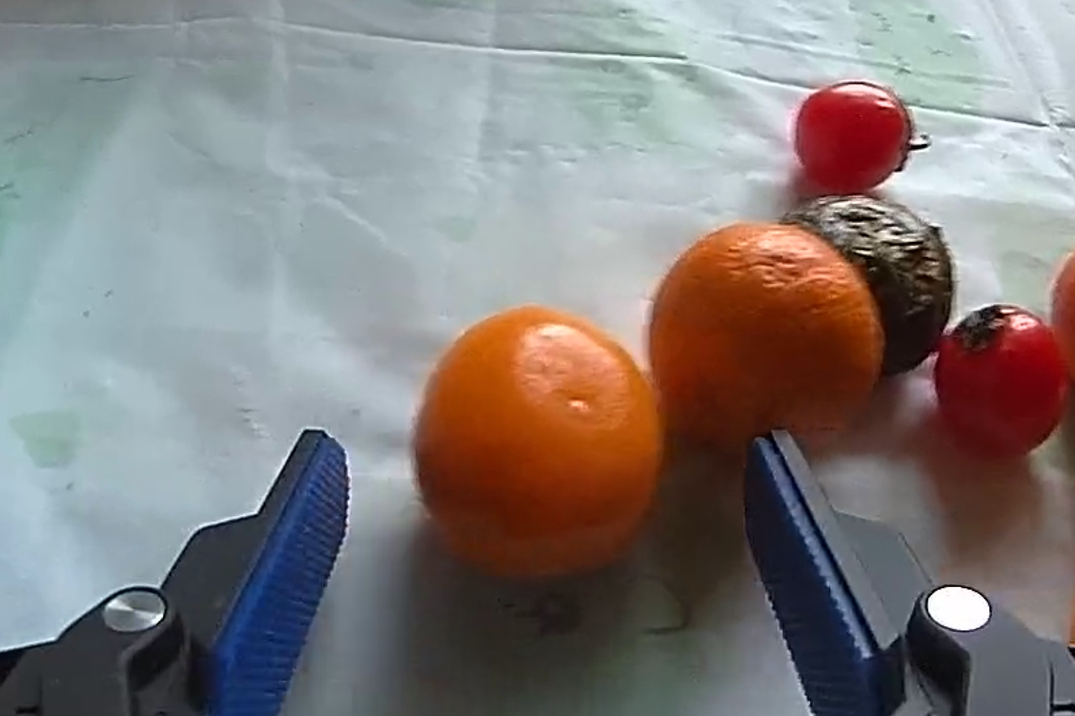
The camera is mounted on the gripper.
### To slide the red tomato at (996, 375) to the nearest side edge of the photo, which way should it move, left or right?
Right.

### If this photo were rotated a full 360 degrees, would the small orange fruit at (536, 436) end up to the left or right of the red tomato at (996, 375)?
Left.

